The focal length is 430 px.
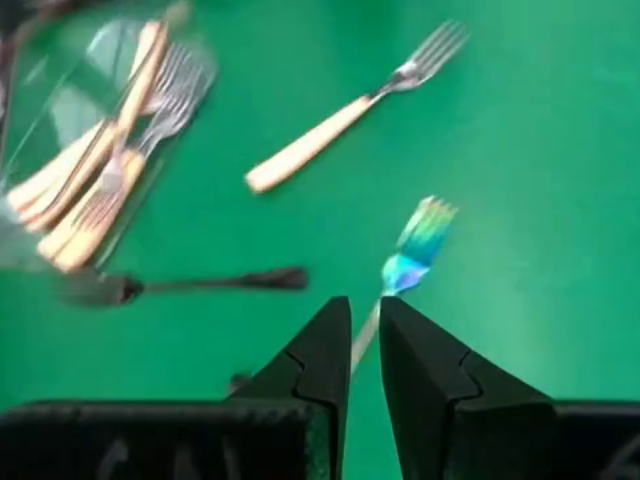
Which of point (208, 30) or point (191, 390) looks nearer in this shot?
point (191, 390)

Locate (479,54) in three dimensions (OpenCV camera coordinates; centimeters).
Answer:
(12.9, -15.0, 35.0)

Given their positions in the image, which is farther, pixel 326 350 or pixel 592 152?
pixel 592 152

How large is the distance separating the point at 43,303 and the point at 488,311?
36.2 centimetres

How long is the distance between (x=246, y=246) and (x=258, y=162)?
72 mm

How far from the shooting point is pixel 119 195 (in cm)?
37.3

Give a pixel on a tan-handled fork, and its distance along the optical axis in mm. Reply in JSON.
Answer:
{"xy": [343, 120], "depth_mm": 349}

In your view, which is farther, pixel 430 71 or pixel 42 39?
pixel 42 39

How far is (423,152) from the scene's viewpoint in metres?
0.337

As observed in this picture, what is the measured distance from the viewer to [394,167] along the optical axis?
1.110 feet

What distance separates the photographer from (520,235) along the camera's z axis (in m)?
0.308

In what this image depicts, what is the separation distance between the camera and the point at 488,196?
319mm

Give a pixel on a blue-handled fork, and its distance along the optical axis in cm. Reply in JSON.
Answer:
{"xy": [415, 247], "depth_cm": 31.7}

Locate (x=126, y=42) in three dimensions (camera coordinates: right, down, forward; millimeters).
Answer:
(-189, -193, 419)

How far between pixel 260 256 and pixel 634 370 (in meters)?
0.264

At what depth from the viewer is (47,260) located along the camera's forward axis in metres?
0.375

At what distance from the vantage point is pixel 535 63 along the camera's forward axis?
1.113 feet

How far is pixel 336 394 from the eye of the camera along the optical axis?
6.8 centimetres

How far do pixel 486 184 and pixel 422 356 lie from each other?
277 millimetres
